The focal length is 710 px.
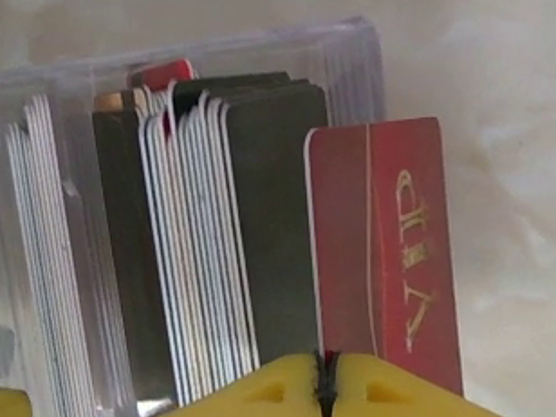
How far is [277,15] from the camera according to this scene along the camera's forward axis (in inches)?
7.05

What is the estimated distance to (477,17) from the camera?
0.550 ft

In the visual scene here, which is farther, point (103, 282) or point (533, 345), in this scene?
point (533, 345)

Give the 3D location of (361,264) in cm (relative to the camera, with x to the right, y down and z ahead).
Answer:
(1.4, 0.9, 11.5)

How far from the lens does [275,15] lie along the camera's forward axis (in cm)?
17.9

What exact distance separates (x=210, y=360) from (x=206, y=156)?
3.6 cm

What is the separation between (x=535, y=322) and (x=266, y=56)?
3.79 inches

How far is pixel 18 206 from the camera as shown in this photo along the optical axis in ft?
0.495

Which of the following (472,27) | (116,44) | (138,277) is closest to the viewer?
(138,277)

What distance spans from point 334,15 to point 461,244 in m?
0.066

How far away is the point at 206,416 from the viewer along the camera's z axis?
0.077 metres

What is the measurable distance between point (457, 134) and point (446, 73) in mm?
16

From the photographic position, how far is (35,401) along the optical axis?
6.57 inches

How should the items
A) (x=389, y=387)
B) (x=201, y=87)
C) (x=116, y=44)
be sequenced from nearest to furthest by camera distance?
(x=389, y=387) < (x=201, y=87) < (x=116, y=44)

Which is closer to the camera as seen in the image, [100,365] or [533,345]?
[100,365]

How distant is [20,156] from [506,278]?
11.8 centimetres

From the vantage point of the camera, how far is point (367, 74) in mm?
175

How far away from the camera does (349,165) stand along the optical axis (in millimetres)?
115

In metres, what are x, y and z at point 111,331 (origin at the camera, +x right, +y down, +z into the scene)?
(-0.034, 0.025, 0.152)

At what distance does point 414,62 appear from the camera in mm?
173

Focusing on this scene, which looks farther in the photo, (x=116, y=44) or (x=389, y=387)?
(x=116, y=44)

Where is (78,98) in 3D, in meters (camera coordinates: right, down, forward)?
(-0.040, -0.022, 0.145)

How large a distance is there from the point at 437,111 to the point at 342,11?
35 millimetres
